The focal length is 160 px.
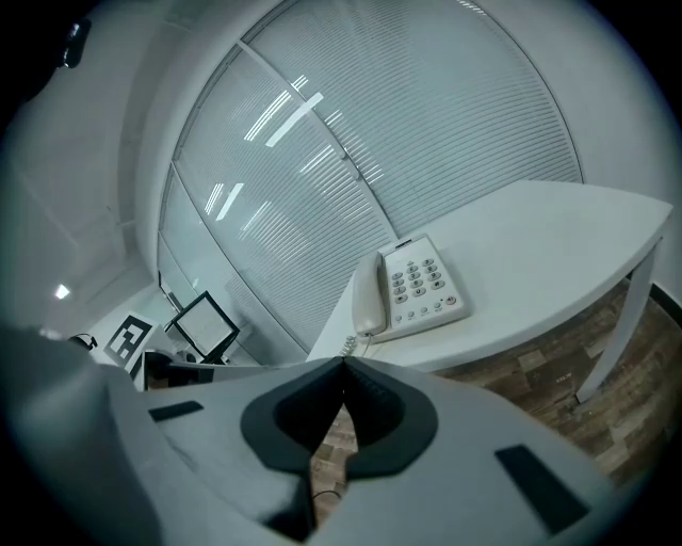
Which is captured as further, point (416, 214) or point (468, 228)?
point (416, 214)

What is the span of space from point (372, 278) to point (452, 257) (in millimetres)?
196

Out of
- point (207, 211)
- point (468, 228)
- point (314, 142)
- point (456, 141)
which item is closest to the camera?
point (468, 228)

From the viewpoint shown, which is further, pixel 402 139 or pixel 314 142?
pixel 314 142

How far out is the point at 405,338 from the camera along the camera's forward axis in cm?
21.3

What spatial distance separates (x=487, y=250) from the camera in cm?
25.1

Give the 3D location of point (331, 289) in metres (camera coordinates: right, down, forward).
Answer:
(-0.059, 0.095, 0.931)

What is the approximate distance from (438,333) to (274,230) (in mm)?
912

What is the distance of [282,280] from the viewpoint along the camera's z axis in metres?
1.016

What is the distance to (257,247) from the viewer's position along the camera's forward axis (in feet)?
3.141

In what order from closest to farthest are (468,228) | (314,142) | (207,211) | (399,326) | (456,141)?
(399,326), (468,228), (456,141), (314,142), (207,211)

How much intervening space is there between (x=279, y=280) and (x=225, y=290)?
0.733 metres

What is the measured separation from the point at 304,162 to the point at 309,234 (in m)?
0.351

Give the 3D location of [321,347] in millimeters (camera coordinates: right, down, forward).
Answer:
(-43, 154, 317)

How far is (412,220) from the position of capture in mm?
639

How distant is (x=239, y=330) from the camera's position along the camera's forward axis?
1.208 meters

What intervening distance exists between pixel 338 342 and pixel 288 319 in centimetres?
100.4

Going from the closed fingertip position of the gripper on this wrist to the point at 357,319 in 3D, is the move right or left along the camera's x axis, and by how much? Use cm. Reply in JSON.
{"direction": "right", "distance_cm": 3.1}

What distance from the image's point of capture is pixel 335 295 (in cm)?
94.6

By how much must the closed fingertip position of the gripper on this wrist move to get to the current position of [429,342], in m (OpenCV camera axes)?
(0.119, 0.036, 0.074)

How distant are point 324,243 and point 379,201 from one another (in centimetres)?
34.2

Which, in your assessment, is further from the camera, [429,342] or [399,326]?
[399,326]

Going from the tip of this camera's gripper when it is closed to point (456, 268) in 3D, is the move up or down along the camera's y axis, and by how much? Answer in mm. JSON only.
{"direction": "up", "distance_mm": 63}

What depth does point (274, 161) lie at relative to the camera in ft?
2.242

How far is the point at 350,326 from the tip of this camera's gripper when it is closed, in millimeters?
227

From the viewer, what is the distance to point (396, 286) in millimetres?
263

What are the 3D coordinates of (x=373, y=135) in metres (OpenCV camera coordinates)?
(0.127, -0.556, 0.529)
